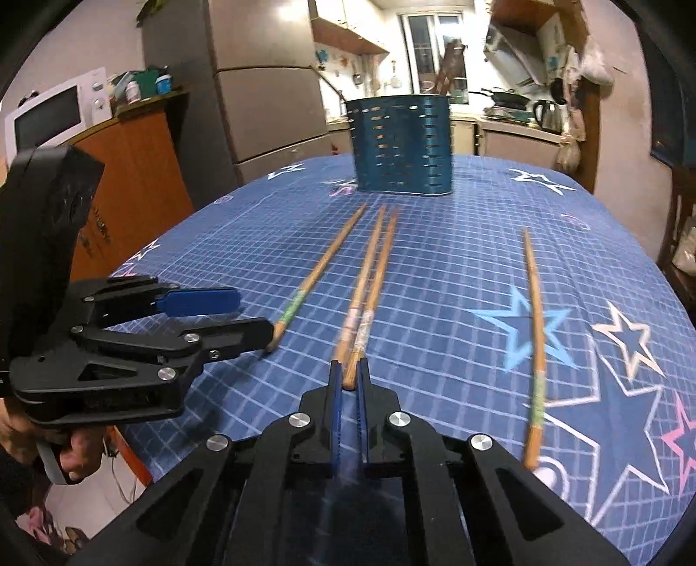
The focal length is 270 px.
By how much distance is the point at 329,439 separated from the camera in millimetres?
74

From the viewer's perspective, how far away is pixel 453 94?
2.363 metres

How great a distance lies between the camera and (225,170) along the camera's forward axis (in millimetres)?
801

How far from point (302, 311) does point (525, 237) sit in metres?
0.218

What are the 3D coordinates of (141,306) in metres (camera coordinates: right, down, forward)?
(-0.132, 0.006, 0.135)

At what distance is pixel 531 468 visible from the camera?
73 millimetres

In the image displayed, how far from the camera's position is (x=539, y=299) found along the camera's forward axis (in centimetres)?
14.7

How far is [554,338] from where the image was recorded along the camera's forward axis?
12.5cm

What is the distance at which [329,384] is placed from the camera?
102mm

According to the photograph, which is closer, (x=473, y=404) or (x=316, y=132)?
(x=473, y=404)

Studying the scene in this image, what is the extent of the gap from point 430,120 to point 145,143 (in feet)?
3.011

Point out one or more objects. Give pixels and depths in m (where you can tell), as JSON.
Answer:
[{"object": "lone chopstick", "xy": [535, 331], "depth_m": 0.130}, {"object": "microwave", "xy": [57, 113]}]

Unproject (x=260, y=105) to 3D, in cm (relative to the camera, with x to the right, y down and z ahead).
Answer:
(-30.3, -67.0, 73.1)

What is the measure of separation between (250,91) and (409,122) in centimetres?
74.3

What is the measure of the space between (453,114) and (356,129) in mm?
2764

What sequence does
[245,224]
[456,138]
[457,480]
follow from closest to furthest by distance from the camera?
[457,480], [245,224], [456,138]

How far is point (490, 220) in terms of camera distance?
10.00 inches

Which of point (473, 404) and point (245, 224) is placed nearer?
point (473, 404)
